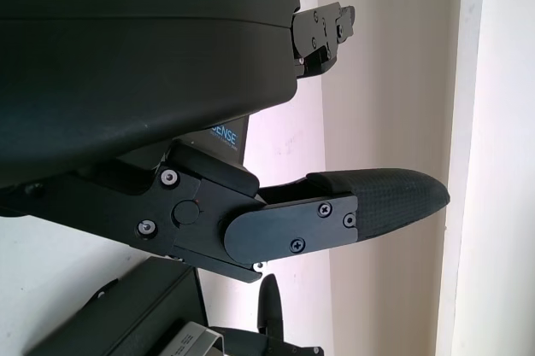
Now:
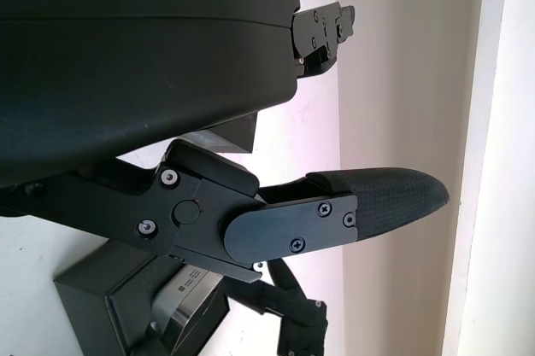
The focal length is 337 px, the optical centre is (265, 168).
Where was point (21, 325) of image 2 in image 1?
out of view
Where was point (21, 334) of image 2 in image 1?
out of view
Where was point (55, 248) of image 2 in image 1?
[25, 322]
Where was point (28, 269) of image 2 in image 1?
out of view
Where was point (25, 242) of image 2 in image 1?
out of view
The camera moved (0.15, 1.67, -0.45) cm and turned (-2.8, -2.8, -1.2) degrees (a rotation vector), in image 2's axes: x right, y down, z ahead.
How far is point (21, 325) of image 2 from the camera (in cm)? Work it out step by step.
Same point in image 1: out of view, so can't triangulate
Depth by eye ≈ 12.7 cm
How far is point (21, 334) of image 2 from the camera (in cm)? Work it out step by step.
Same point in image 1: out of view, so can't triangulate
Depth by eye ≈ 12.7 cm
